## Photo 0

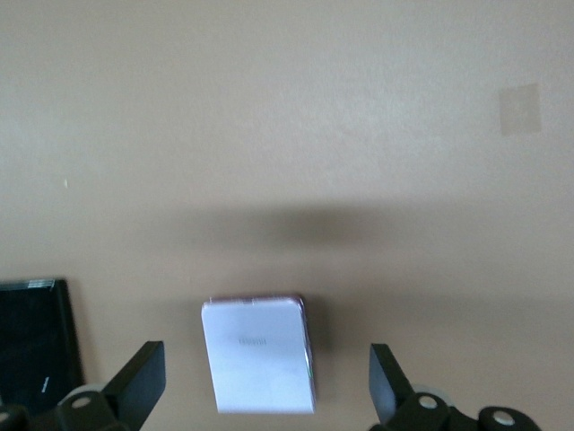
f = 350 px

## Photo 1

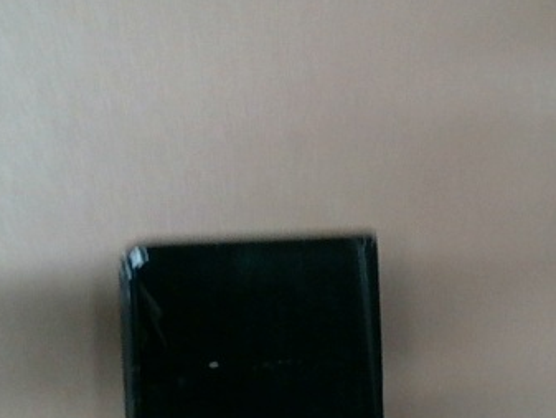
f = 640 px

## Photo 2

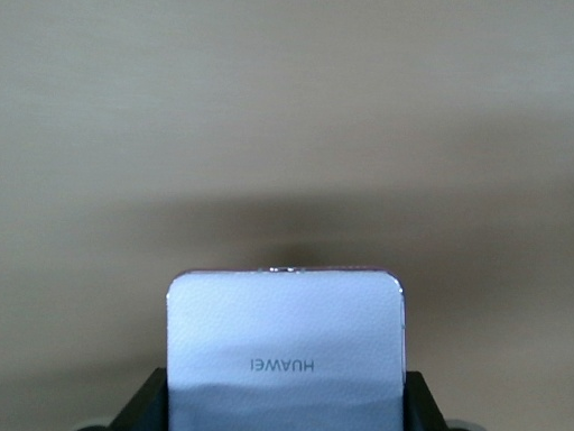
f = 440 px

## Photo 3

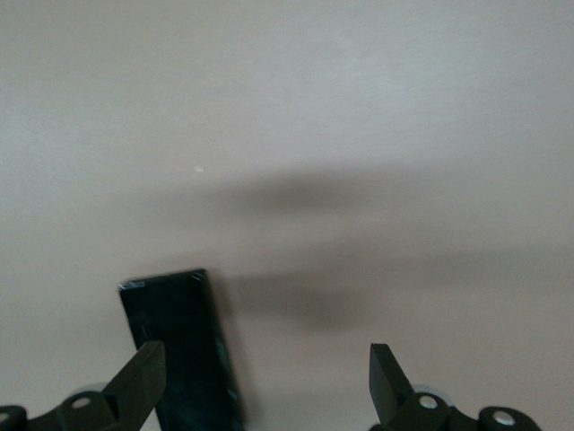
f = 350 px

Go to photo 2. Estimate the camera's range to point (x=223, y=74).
roughly 0.254 meters
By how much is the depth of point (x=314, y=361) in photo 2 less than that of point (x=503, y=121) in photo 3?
0.091 meters
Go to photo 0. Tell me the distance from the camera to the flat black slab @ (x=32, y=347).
roughly 0.275 meters
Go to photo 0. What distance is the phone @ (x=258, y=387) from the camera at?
roughly 0.249 meters
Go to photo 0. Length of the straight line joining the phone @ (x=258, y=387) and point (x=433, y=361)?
roughly 0.125 meters
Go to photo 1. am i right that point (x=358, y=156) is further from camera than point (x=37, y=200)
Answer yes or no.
yes
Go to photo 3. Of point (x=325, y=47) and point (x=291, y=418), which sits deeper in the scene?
point (x=291, y=418)
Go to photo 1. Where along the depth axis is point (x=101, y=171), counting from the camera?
roughly 0.167 meters
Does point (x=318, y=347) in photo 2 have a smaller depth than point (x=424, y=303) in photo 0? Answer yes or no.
yes
